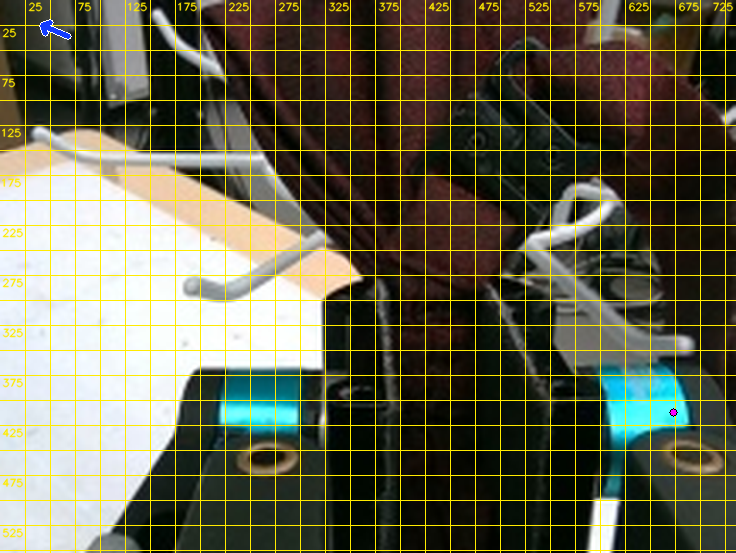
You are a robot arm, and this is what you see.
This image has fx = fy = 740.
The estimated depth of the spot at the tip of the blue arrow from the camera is 207.1 cm.
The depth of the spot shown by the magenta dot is 8.1 cm.
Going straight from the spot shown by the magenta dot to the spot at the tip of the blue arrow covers 231.5 cm.
